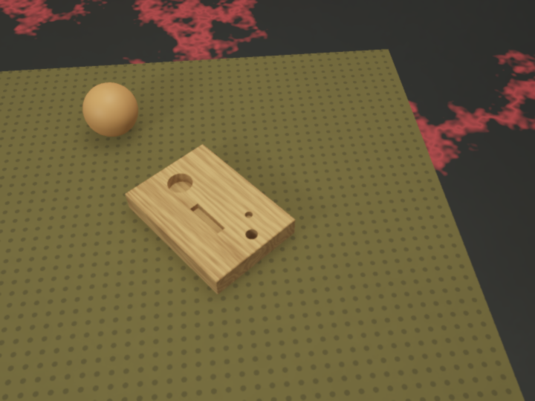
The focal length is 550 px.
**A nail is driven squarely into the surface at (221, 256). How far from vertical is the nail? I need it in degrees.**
about 0 degrees

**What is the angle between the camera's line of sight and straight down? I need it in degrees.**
about 38 degrees

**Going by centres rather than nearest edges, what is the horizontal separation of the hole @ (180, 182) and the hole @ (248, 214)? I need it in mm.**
about 54 mm

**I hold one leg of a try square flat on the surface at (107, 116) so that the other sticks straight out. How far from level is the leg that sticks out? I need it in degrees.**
about 27 degrees

